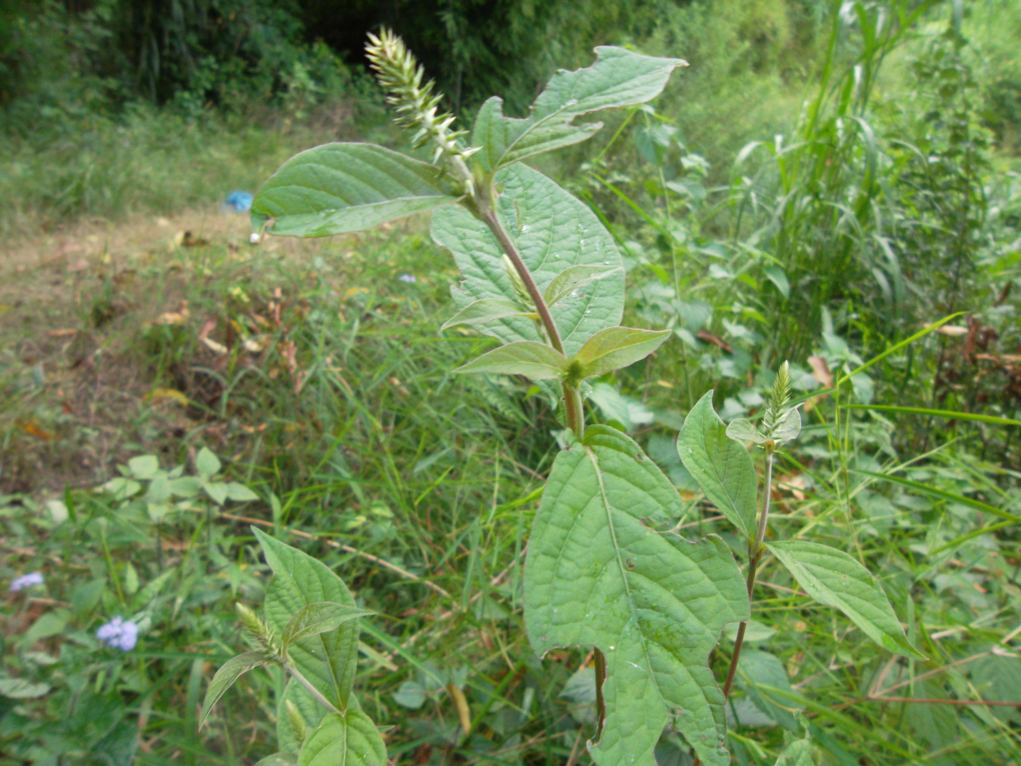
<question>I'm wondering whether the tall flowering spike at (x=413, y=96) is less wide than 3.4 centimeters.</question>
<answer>Yes</answer>
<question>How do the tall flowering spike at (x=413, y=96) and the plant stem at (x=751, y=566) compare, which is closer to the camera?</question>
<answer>The tall flowering spike</answer>
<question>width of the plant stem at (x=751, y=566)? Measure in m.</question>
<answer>0.003 meters</answer>
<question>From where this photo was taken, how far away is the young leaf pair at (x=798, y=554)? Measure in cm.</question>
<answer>26.3 centimeters</answer>
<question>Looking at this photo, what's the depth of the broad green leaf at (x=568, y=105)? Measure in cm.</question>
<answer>21.6 centimeters</answer>
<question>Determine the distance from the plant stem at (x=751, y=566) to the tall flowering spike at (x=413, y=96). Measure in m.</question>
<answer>0.216 meters</answer>
